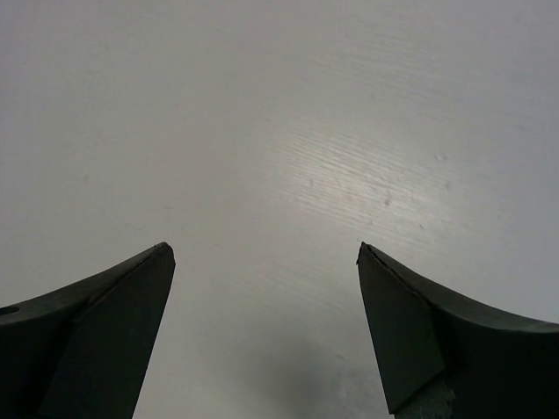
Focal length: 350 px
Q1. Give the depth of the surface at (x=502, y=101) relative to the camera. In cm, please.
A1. Roughly 26.7 cm.

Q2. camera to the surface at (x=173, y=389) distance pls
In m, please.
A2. Roughly 0.298 m.

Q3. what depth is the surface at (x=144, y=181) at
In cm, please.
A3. Roughly 33.5 cm.

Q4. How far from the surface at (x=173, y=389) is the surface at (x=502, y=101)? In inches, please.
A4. Roughly 14.3 in.

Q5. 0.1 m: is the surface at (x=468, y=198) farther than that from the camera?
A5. Yep.

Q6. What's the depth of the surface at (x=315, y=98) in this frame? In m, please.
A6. Roughly 0.305 m.

